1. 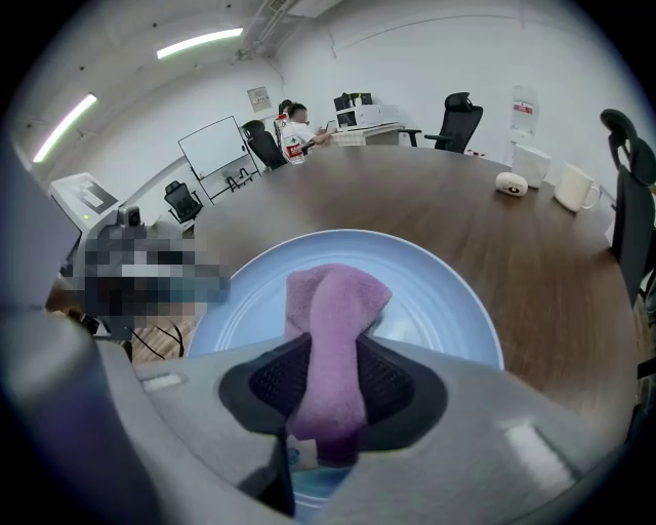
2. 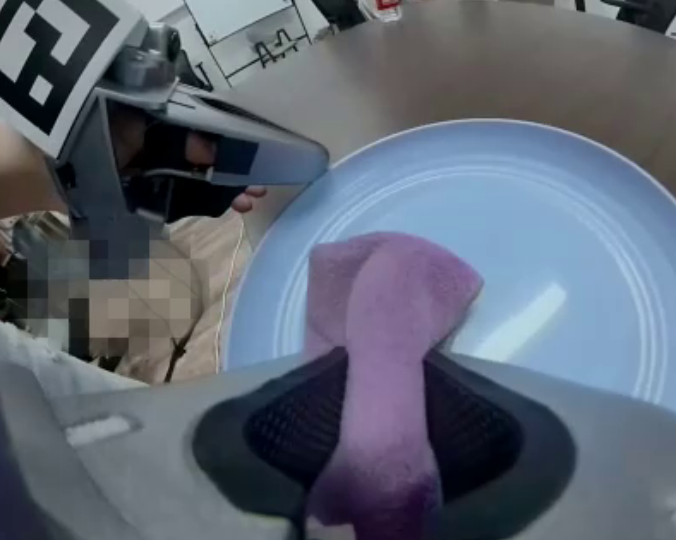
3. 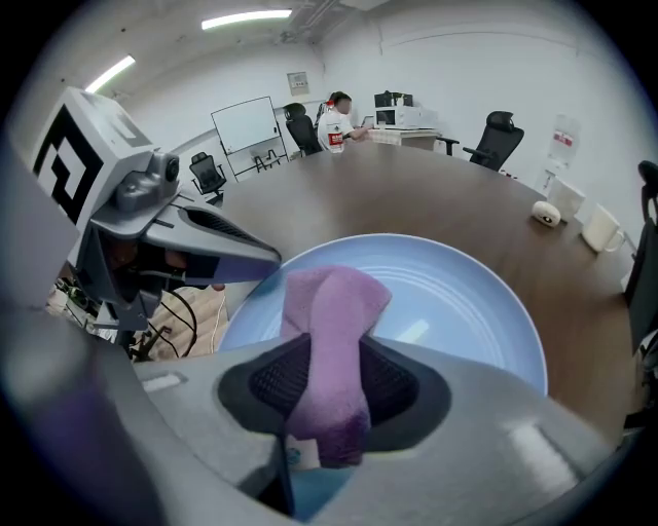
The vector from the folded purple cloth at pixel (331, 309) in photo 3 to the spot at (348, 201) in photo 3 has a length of 23.9 cm.
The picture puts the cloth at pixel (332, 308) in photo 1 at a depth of 10.3 cm.
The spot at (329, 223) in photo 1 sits 24.8 cm from the camera.
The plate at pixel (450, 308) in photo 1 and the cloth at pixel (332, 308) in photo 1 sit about 9.2 cm from each other.
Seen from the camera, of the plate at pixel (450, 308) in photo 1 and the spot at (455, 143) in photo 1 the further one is the spot at (455, 143) in photo 1.
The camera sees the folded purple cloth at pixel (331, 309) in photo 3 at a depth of 10.4 cm.
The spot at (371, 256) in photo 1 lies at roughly 16.0 cm from the camera.
